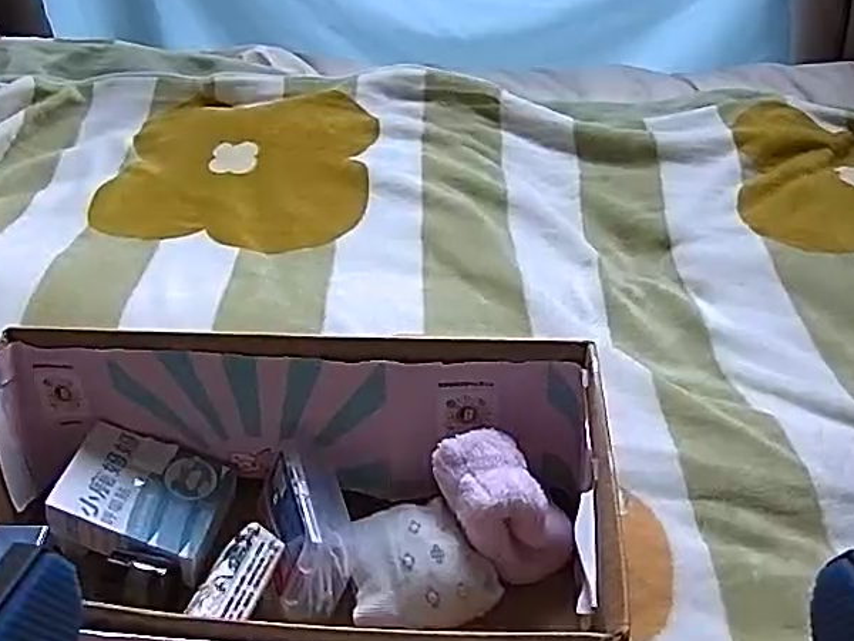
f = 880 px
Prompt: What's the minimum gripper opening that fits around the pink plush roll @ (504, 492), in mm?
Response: 41 mm

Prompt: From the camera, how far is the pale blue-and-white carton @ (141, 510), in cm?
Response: 41.5 cm

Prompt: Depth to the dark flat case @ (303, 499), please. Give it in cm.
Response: 39.3 cm

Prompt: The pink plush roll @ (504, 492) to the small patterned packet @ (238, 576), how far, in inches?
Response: 4.9 in

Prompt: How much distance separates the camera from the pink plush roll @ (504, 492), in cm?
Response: 37.2 cm

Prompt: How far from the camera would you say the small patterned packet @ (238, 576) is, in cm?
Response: 36.9 cm

